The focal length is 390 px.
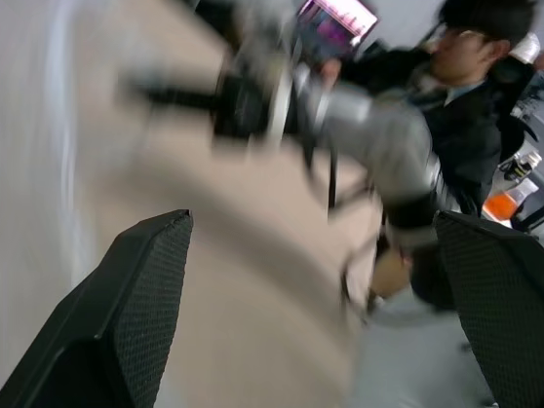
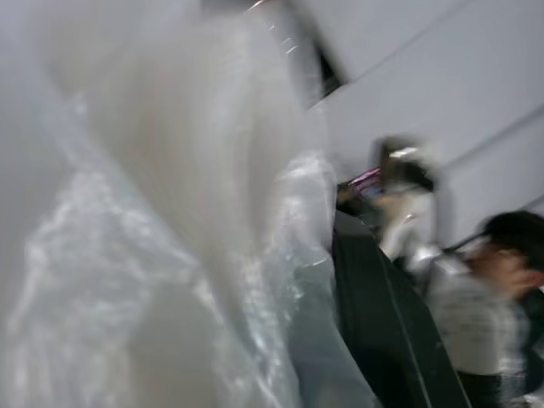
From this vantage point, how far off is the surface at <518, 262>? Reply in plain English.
About 36in from the camera.
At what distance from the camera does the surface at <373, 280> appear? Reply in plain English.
The depth is 3in.
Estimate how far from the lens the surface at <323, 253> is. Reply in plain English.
3in.
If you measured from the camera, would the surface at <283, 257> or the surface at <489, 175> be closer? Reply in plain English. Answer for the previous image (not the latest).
The surface at <283, 257>, by the look of it.
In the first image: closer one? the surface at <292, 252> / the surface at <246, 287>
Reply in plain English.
The surface at <246, 287>, it seems.
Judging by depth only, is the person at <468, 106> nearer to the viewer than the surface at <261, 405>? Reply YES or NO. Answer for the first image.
NO.
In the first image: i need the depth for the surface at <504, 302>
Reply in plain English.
3in, roughly.
